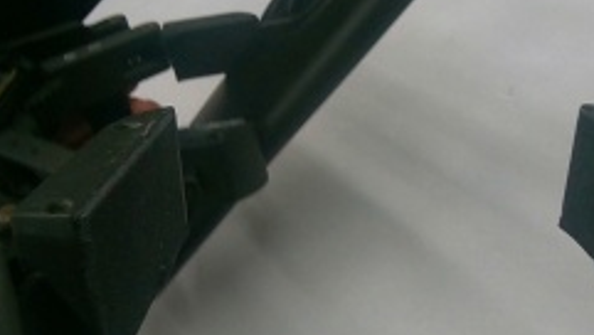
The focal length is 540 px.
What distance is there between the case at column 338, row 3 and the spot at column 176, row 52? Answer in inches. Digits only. 4
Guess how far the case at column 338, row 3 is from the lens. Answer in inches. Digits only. 6
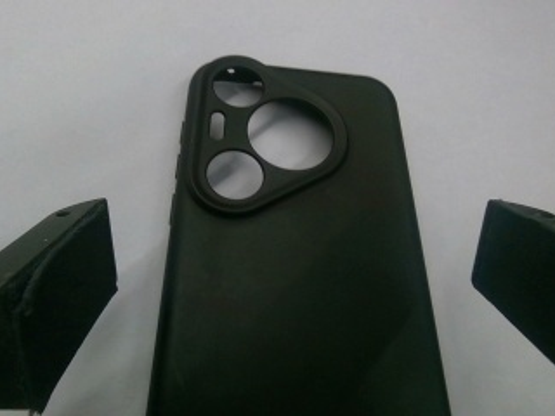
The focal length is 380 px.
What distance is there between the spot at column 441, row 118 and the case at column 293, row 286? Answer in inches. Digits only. 4
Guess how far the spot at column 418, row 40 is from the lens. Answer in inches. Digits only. 7
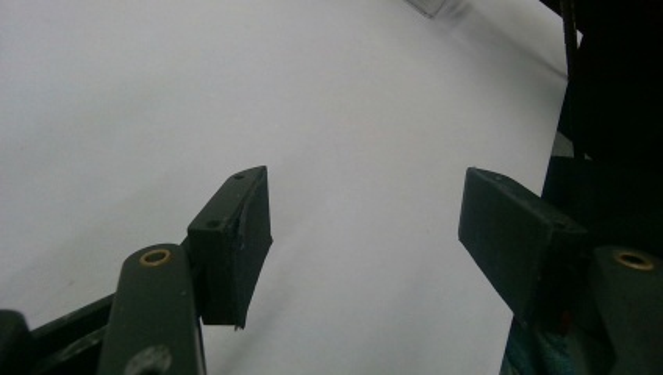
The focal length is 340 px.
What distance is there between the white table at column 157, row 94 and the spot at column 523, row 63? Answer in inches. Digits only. 14
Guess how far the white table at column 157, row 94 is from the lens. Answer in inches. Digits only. 7
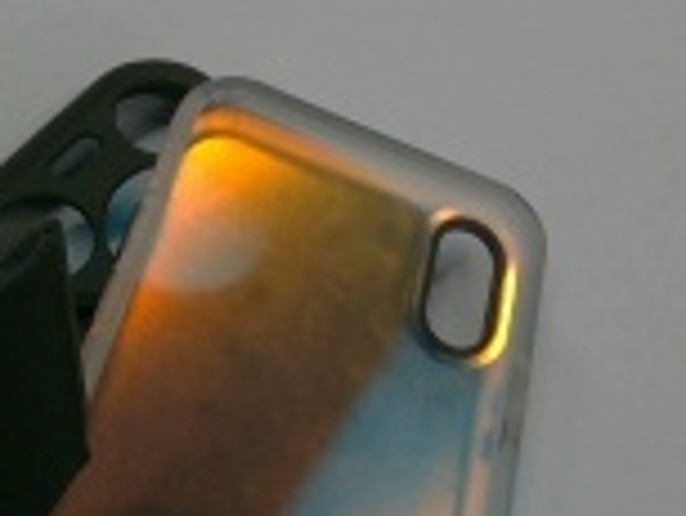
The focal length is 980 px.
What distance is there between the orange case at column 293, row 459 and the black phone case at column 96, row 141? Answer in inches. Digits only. 3
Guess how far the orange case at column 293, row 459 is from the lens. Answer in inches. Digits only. 6
